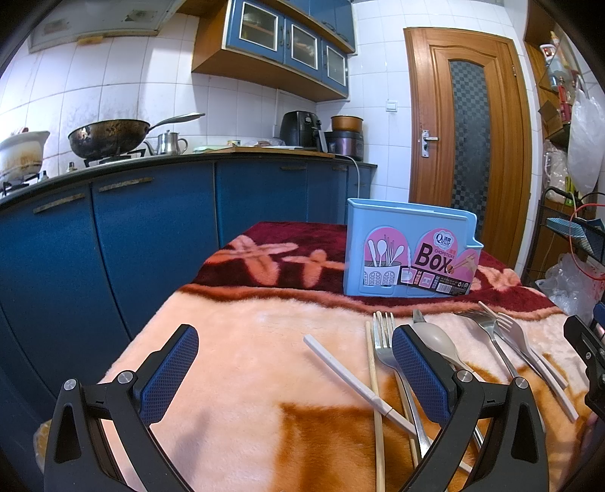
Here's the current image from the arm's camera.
> Which has the lower depth value, the surface at [368, 315] or the surface at [175, 254]?
The surface at [368, 315].
> Tell me the distance from the viewpoint to the surface at [472, 236].
Approx. 26.7 cm.
> what is distance of the surface at [159, 173] to the camera
Approx. 51.7 cm.
> From the camera, how far is the surface at [201, 323]?
Approx. 20.9 cm.
> Give me the depth of the surface at [359, 374].
Approx. 15.8 cm.
